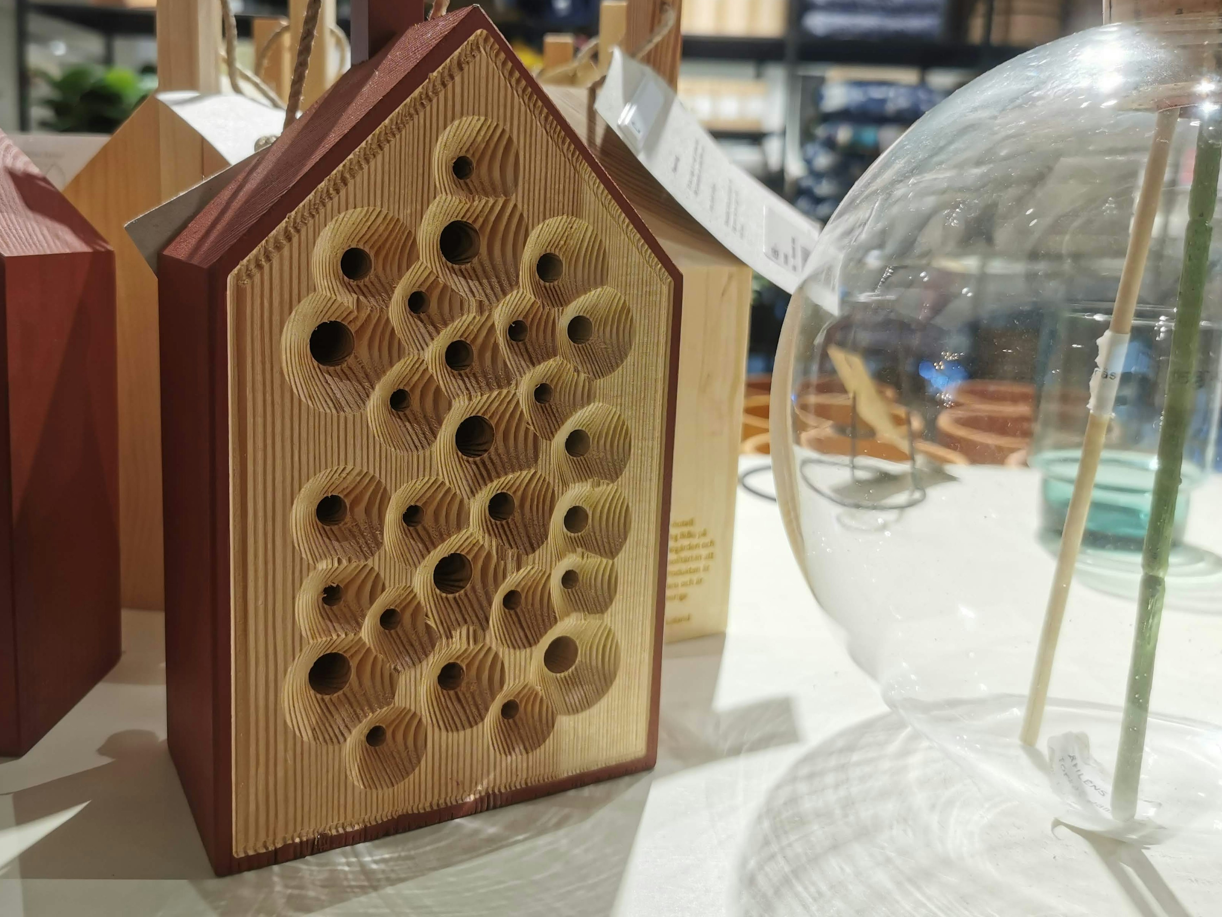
* **additional distance point (x=39, y=711) beyond point (x=305, y=557) (metres):** 0.045
* **point (x=57, y=708) vs the white paper tag at pixel (x=705, y=174) farther:** white paper tag at pixel (x=705, y=174)
* **the plain wooden house block at pixel (x=137, y=189) depth from viewpoint (metres):** 0.387
* **3D dist the white paper tag at pixel (x=705, y=174) to the plain wooden house block at pixel (x=137, y=189) (metres):** 0.154
* **point (x=524, y=386) z-depth (metres):** 0.295
